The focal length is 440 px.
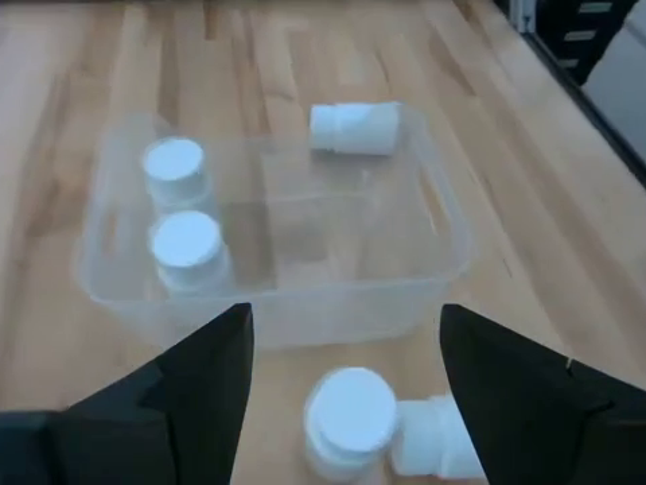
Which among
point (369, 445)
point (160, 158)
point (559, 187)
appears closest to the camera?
point (369, 445)

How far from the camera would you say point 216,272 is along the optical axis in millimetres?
235

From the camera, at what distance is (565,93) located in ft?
1.52

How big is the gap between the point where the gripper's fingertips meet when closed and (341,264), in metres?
0.21

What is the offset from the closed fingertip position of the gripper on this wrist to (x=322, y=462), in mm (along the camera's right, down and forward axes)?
(-7, 85, 96)

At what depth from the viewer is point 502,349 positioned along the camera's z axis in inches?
3.14

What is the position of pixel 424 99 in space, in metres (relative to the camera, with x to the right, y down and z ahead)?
(0.102, -0.144, 0.442)

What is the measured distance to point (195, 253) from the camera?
22.1 cm

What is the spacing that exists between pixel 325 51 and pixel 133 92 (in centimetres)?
20.5

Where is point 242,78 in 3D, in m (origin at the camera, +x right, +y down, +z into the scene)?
(-0.081, -0.165, 0.439)

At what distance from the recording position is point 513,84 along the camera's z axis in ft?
1.53

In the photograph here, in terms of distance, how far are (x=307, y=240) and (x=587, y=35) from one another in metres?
0.60

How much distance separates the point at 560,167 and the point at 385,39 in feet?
0.79

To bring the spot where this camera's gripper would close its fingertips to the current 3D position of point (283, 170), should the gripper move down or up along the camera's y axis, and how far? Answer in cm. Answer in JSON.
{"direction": "up", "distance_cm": 8.1}

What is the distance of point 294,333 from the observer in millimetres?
255

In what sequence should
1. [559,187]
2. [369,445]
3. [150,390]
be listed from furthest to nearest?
[559,187]
[369,445]
[150,390]

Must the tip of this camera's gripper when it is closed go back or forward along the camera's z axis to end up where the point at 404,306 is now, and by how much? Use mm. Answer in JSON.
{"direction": "forward", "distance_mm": 131}

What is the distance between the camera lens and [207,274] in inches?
9.02

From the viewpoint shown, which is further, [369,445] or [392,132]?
[392,132]

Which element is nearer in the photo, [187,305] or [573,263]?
[187,305]

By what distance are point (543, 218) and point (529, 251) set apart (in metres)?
0.04

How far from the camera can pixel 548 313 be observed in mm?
307

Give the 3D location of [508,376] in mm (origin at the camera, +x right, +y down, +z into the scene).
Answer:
(32, 24, 77)

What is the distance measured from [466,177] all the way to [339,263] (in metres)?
0.15

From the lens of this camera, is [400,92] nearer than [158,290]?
No

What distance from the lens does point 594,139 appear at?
42.3 cm

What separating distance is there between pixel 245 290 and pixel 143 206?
11.1cm
